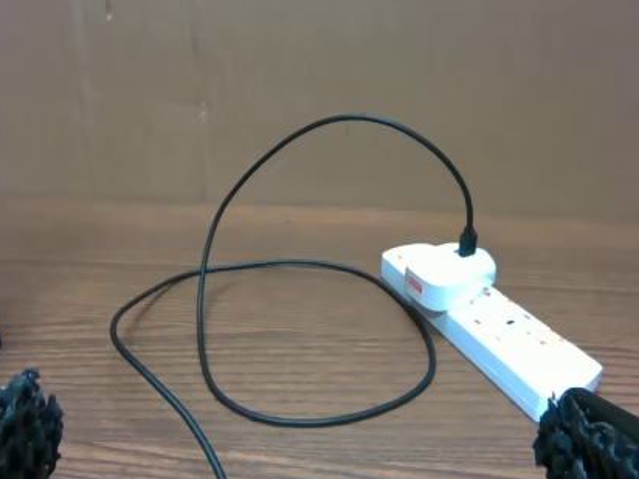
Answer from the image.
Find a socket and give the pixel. (x=503, y=323)
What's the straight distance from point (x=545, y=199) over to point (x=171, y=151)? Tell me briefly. Point (x=545, y=199) and point (x=171, y=151) are 466 mm apart.
